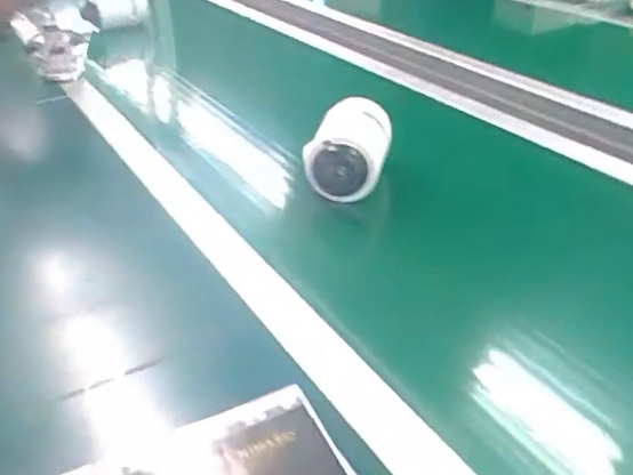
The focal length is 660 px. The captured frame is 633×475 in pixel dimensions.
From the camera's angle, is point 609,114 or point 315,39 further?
point 315,39

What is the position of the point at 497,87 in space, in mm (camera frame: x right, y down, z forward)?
(256, -212, 933)

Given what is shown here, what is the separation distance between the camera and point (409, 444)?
43.0 centimetres

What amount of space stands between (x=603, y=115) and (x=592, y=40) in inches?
20.26

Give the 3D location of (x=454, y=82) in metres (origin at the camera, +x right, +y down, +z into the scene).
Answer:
(0.217, -0.245, 1.043)

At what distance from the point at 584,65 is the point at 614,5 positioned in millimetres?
241

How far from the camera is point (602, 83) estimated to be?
140.7 cm

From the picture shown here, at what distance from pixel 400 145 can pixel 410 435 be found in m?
0.716

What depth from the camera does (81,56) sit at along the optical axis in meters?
1.058

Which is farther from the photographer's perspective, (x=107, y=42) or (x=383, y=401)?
(x=107, y=42)

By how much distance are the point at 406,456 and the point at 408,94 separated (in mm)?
685

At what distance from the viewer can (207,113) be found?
2023 mm

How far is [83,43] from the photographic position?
3.413 ft

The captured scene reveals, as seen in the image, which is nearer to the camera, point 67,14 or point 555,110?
point 555,110

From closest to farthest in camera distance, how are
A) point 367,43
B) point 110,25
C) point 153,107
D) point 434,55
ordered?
1. point 434,55
2. point 367,43
3. point 110,25
4. point 153,107

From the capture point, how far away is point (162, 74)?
2062mm

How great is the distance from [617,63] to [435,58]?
444 mm

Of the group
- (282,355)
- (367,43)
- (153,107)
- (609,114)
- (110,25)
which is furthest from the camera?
(153,107)

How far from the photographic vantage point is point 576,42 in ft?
4.296

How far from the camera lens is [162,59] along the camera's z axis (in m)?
2.074

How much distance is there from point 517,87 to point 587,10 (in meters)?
0.383

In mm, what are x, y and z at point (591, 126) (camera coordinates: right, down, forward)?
(357, -145, 857)

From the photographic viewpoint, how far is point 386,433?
1.458 ft
